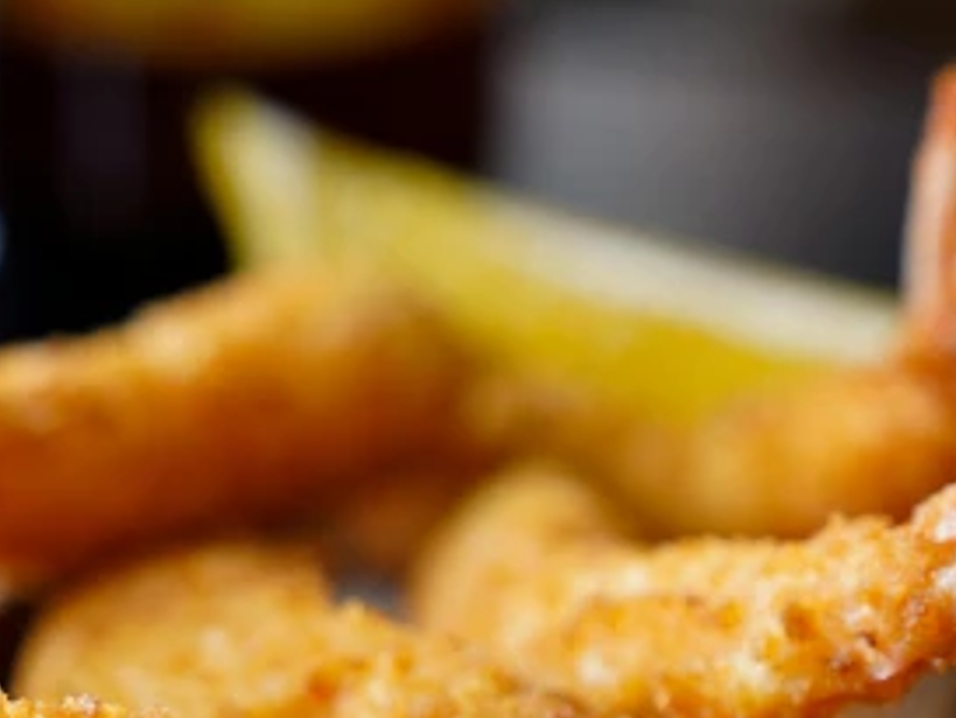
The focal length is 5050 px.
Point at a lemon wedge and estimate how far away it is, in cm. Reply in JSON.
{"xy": [530, 267], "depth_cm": 54.7}
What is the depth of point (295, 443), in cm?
50.7
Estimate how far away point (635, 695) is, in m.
0.438
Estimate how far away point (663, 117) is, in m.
0.687
